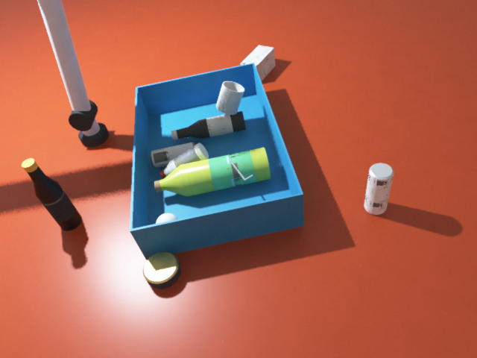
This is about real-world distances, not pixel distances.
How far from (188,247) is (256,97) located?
636 mm

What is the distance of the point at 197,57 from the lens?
1623 mm

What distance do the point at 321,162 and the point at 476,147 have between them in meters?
0.42

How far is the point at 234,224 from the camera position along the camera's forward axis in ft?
3.05

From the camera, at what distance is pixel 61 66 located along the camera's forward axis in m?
1.11

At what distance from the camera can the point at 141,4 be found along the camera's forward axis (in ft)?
6.86

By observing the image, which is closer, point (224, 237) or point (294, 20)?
point (224, 237)

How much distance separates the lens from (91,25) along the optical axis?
1994mm

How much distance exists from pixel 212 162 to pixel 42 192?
426 mm

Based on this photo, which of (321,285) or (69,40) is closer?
(321,285)

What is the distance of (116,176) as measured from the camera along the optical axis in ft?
3.92

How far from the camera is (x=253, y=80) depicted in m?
1.35

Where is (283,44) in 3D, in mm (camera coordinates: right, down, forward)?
(184, -548, 1602)

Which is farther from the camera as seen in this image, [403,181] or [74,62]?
[74,62]

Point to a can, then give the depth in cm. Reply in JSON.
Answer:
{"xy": [378, 188], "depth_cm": 89.6}

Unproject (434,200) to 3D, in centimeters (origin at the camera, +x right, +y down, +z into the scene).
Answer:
(48.5, 5.3, 97.5)

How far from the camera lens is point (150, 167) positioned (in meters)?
1.20

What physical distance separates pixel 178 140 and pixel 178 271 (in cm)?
49.5
